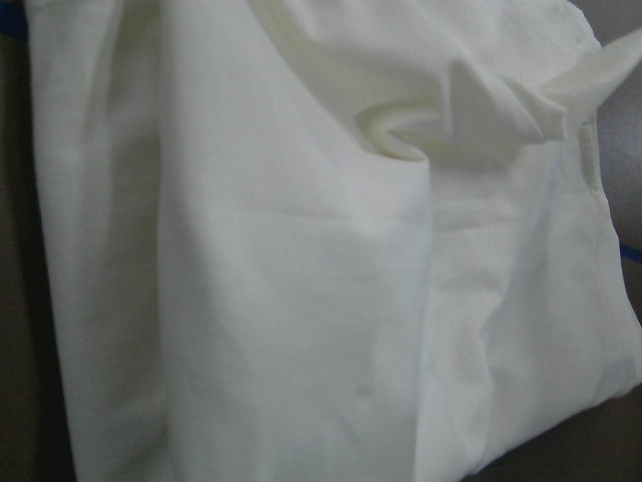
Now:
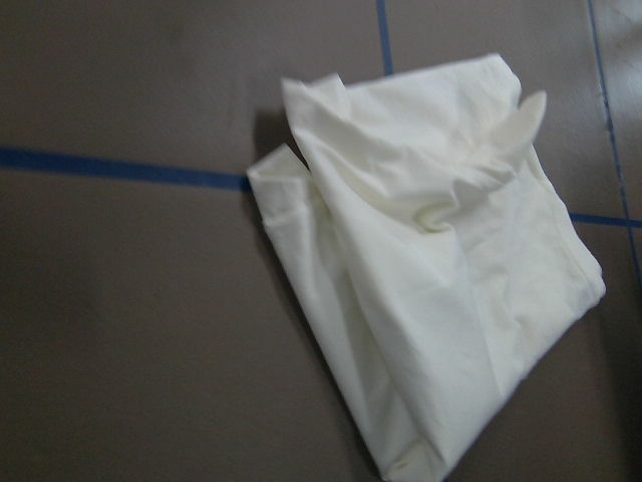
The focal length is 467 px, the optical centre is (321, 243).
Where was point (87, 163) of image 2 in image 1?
out of view
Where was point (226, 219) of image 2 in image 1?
out of view
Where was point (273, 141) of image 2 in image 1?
out of view
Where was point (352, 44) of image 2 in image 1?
out of view
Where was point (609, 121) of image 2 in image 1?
out of view
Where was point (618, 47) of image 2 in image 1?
out of view
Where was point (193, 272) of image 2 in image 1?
out of view
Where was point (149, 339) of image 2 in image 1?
out of view
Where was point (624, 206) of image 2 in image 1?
out of view
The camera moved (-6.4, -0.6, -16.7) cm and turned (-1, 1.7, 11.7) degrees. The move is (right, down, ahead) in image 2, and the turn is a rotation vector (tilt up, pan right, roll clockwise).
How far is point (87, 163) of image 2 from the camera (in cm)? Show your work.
Match in image 1: out of view, so can't triangulate
Depth by eye ≈ 24.4 cm
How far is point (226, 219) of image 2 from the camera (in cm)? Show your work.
Match in image 1: out of view, so can't triangulate
Depth by eye ≈ 28.2 cm
